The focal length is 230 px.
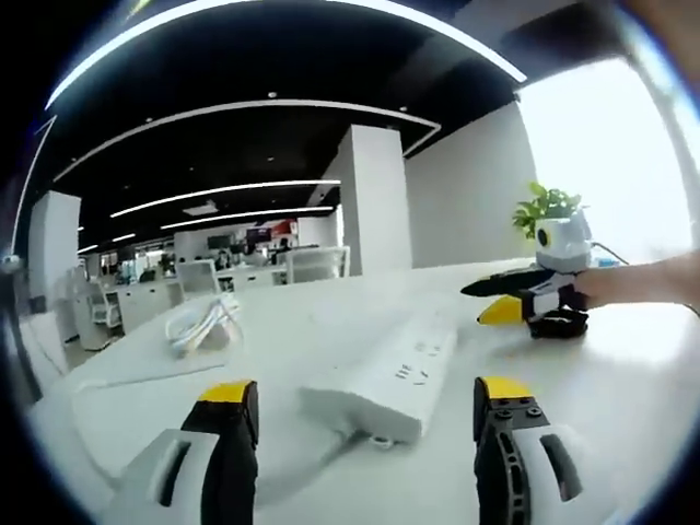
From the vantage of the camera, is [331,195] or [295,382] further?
[331,195]

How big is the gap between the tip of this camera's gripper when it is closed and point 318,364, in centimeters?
13.6

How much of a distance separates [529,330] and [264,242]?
18.715 feet

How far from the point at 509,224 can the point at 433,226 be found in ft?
4.280

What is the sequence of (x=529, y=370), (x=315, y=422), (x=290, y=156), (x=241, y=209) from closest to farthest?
(x=315, y=422) < (x=529, y=370) < (x=290, y=156) < (x=241, y=209)

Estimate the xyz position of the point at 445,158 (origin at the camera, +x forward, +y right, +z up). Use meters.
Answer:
(2.853, 1.219, 1.671)

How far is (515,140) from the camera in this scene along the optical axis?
177.1 cm

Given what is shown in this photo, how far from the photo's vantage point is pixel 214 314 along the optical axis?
31.3 centimetres

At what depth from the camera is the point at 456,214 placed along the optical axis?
2794mm

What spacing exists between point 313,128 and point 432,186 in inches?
76.32

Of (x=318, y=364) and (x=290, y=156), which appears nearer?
(x=318, y=364)

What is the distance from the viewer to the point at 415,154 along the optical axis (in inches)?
137.42

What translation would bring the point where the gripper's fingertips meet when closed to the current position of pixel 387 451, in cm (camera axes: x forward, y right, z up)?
(-1.6, 1.9, -5.5)

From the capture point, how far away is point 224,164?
301.5cm

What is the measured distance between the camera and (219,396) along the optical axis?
0.256 feet

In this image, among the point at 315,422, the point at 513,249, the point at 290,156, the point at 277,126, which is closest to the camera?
the point at 315,422

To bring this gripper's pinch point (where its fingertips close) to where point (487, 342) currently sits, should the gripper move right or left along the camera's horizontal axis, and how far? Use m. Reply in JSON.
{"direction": "right", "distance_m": 0.165}

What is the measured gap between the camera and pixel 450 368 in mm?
208

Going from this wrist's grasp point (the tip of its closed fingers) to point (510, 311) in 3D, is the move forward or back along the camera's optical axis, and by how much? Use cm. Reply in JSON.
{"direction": "forward", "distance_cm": 8.8}

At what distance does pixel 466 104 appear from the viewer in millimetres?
2005

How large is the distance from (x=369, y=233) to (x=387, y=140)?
4.921 ft

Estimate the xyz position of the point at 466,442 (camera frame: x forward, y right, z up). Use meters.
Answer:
(0.104, 0.065, -0.103)

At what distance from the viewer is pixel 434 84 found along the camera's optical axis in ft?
5.845

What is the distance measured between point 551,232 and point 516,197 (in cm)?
232.8

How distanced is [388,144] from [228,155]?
2.492 metres

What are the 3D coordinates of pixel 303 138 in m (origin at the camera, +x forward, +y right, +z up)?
(2.864, -0.828, 1.977)

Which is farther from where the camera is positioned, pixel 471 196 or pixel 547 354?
pixel 471 196
